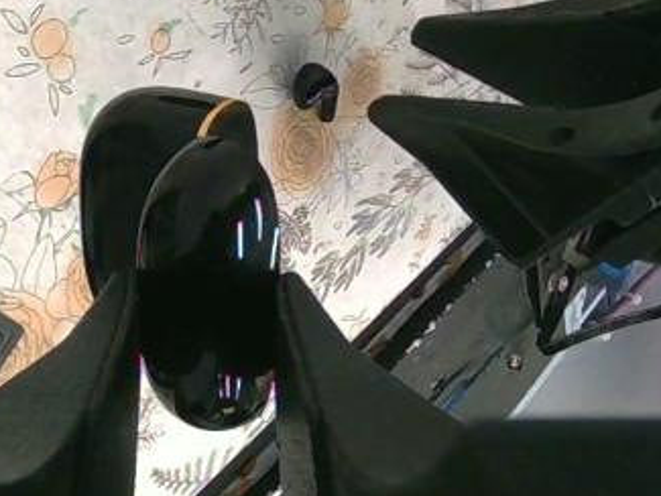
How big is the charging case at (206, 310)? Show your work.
Real span ≈ 4.7 cm
Edge pixels: (206, 137), (206, 429)
Span in pixels = 429 - 137 = 292 px
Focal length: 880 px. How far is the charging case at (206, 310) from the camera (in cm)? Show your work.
Depth = focal length * real span / span in pixels = 880 * 4.7 / 292 = 14.2 cm
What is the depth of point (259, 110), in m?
0.331
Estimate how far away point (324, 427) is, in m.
0.082
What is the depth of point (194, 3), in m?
0.297
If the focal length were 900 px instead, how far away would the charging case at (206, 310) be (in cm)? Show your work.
Depth = focal length * real span / span in pixels = 900 * 4.7 / 292 = 14.5 cm
